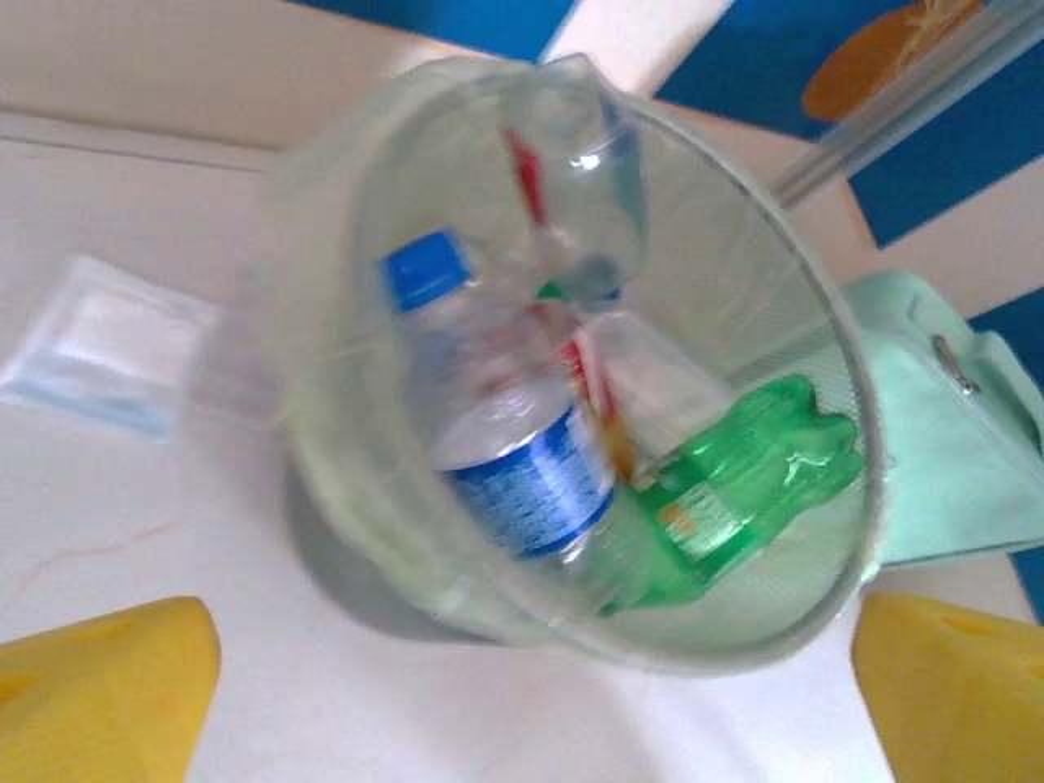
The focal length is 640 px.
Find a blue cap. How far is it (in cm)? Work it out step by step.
Location: (426, 268)
Opposite edges: (388, 288), (461, 251)
Size in pixels = sqrt((461 - 388)^2 + (288 - 251)^2) = 82 px
Actual size: about 2.8 cm
Distance from the camera = focal length * actual size / size in pixels = 640 * 2.8 / 82 = 21.9 cm
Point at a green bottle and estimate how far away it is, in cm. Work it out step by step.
Location: (777, 457)
Opposite edges: (690, 440), (767, 543)
Size in pixels = sqrt((767 - 690)^2 + (543 - 440)^2) = 129 px
Actual size: about 5.6 cm
Distance from the camera = focal length * actual size / size in pixels = 640 * 5.6 / 129 = 27.8 cm
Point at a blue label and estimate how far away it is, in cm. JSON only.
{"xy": [542, 493], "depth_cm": 21.7}
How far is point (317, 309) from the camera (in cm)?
20.4
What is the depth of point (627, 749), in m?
0.491
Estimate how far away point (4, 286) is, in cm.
40.3
